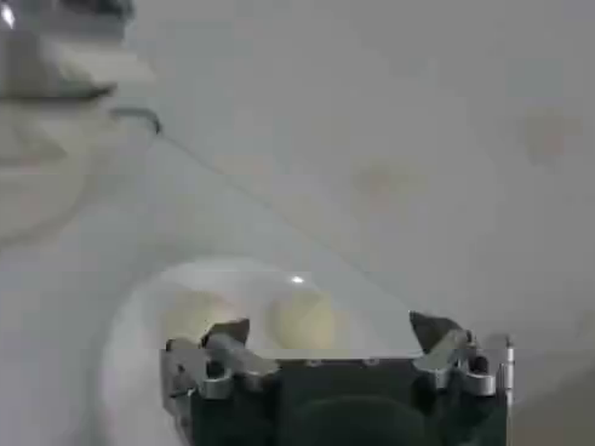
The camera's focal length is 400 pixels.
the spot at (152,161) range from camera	25.1in
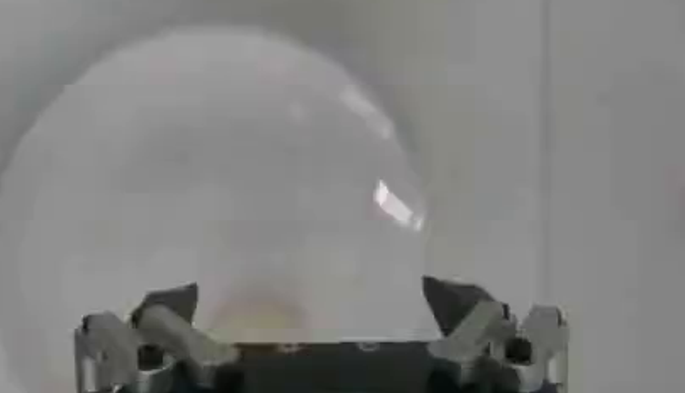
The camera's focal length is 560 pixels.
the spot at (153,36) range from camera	14.5in
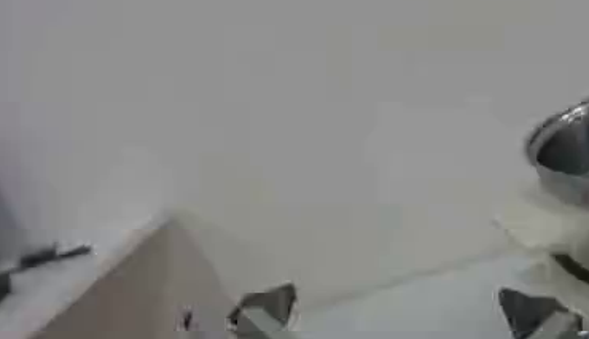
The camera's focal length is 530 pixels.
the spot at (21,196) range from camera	32.5in
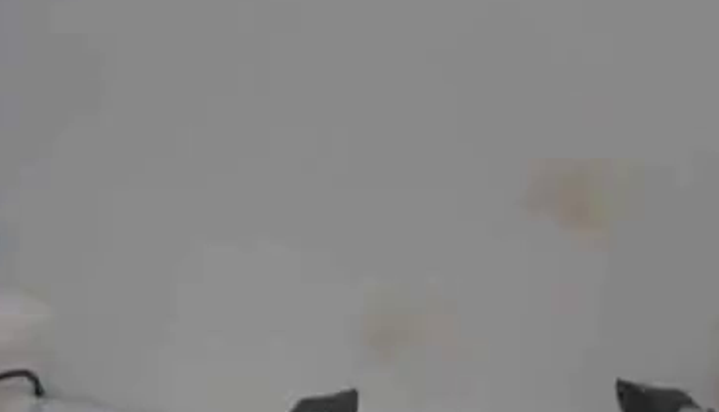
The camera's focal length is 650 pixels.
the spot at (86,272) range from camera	28.4in
